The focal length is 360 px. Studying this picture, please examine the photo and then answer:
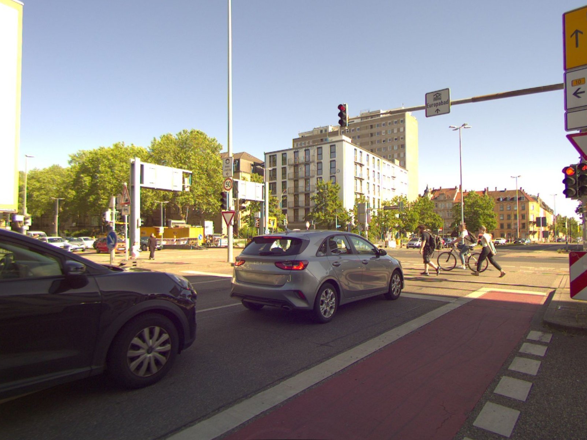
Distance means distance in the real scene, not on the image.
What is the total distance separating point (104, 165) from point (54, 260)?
80.4 meters

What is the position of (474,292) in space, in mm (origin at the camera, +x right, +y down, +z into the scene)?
(4210, 1626, 8400)

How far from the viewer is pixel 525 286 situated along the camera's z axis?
942 centimetres

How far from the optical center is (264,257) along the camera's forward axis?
5.67m

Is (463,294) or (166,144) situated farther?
(166,144)

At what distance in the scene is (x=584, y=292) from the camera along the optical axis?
5786 mm

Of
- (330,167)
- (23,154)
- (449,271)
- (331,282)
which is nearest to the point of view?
(331,282)

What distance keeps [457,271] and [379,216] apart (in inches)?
2251

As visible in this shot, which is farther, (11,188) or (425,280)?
(11,188)

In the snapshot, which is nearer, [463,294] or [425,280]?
[463,294]

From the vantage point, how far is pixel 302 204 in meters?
70.0

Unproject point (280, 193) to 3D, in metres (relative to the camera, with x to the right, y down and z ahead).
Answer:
(-2.57, -5.12, 73.19)

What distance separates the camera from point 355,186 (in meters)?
70.0

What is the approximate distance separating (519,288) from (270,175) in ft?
221

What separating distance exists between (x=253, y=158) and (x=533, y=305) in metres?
74.1

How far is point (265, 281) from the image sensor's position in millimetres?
5641

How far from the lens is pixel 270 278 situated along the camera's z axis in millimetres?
5647

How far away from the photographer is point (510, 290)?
28.5 ft

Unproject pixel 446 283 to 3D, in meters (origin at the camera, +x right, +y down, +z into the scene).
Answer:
(4.20, 1.67, 9.89)

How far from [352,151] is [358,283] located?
2546 inches

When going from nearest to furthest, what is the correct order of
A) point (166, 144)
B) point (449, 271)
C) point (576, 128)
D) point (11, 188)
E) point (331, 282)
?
point (331, 282)
point (576, 128)
point (449, 271)
point (11, 188)
point (166, 144)

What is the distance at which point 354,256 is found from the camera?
6603mm

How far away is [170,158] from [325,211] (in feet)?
95.2
